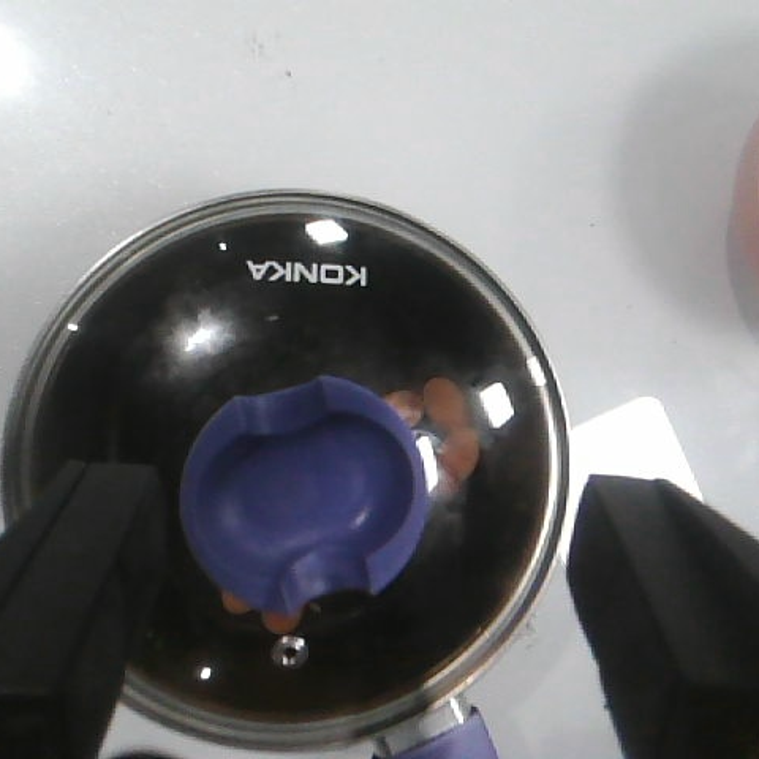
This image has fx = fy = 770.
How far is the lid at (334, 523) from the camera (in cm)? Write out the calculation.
Actual span ≈ 17.0 cm
Opposite edges: (145, 231), (447, 697)
Apparent span = sqrt((447 - 145)^2 + (697 - 231)^2) = 555 px
Depth = focal length * actual span / apparent span = 770 * 17.0 / 555 = 23.6 cm
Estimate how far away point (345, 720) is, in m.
0.238
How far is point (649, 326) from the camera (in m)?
0.342
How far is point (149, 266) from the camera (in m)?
0.232
